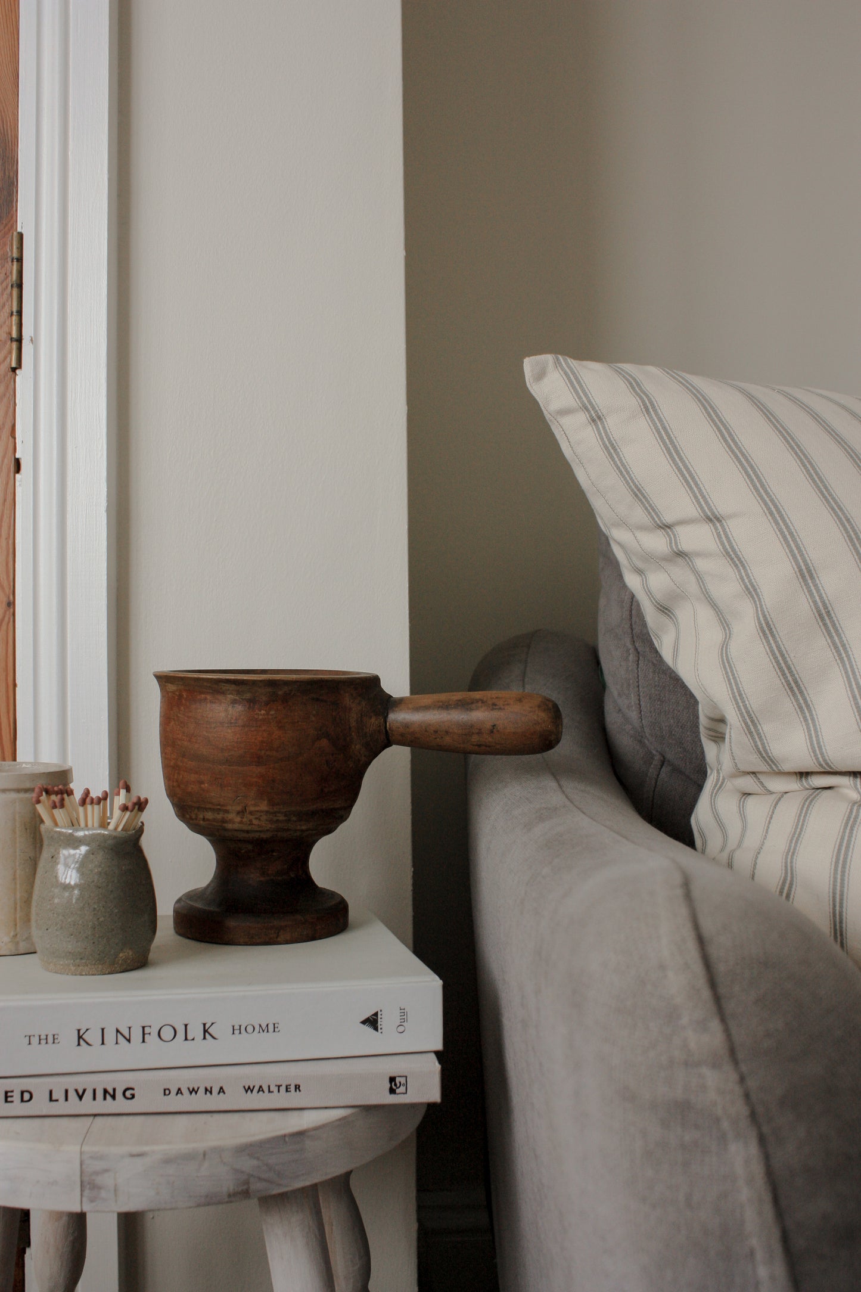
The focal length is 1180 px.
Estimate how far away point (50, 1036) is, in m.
0.497
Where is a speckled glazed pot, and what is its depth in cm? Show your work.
Pixel: (93, 902)
Edges: (90, 829), (95, 973)
Size in the image = sqrt((95 - 90)^2 + (973 - 829)^2) = 144 px
Physical size: about 6.4 cm
Depth = focal length * physical size / size in the image = 1180 * 6.4 / 144 = 52.4 cm
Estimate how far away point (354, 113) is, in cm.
73.6
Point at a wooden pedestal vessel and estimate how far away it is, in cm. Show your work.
Pixel: (302, 778)
Edges: (174, 906), (542, 696)
Size in the image = sqrt((542 - 174)^2 + (906 - 696)^2) = 424 px
Physical size: about 20.8 cm
Depth = focal length * physical size / size in the image = 1180 * 20.8 / 424 = 57.9 cm
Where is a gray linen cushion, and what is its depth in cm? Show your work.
Pixel: (647, 711)
Edges: (600, 533), (683, 842)
Size in the image = sqrt((683 - 600)^2 + (842 - 533)^2) = 320 px
Physical size: about 19.1 cm
Depth = focal length * physical size / size in the image = 1180 * 19.1 / 320 = 70.4 cm
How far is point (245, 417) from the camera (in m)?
0.725
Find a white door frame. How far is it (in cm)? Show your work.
Pixel: (70, 407)
Edges: (61, 0), (88, 1285)
Size in the image = sqrt((88 - 61)^2 + (1285 - 0)^2) = 1285 px
Physical size: about 77.3 cm
Depth = focal length * physical size / size in the image = 1180 * 77.3 / 1285 = 71.0 cm
